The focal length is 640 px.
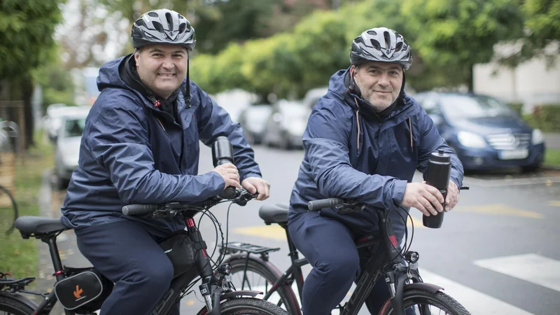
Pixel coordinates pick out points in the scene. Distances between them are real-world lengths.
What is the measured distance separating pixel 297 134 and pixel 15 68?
1196cm

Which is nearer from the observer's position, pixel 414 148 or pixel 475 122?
pixel 414 148

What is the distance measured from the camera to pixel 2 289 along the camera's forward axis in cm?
344

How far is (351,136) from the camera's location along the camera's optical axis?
321 cm

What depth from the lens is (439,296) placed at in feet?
9.30

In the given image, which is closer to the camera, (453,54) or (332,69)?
(453,54)

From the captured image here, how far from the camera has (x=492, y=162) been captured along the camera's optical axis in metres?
12.4

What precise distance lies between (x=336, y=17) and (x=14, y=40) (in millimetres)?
24193

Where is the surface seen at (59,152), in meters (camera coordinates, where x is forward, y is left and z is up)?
(13.12, 4.56, 0.09)

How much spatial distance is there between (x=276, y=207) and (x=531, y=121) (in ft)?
78.1

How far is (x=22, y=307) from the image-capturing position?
322 cm

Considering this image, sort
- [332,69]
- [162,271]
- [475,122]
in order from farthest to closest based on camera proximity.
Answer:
[332,69] → [475,122] → [162,271]

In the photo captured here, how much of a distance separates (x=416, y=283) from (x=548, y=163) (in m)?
12.1

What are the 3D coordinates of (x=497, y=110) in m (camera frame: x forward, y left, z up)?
(13.51, -4.62, 0.99)

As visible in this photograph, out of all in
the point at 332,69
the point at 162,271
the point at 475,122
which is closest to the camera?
the point at 162,271

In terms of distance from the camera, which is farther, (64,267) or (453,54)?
(453,54)

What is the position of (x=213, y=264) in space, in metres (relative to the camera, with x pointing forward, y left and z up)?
(3.19, 0.33, -0.54)

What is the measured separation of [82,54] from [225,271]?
32196 mm

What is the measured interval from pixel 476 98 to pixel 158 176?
12166mm

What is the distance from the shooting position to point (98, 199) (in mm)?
3066

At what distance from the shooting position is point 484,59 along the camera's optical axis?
636 inches

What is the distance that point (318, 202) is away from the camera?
295 centimetres

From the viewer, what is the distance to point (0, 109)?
12039mm
